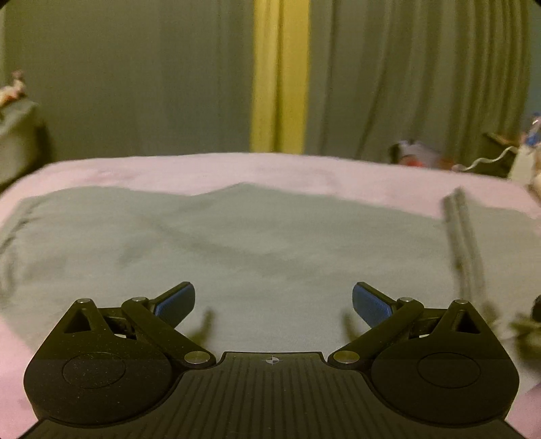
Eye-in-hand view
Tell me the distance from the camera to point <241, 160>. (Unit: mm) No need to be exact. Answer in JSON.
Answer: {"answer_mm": 405}
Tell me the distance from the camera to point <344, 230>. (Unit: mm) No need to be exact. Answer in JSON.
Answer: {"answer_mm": 269}
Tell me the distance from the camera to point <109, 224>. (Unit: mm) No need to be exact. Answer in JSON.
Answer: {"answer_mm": 257}
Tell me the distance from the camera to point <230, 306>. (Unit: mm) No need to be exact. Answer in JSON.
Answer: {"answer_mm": 187}
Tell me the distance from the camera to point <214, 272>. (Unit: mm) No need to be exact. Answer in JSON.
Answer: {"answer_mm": 213}
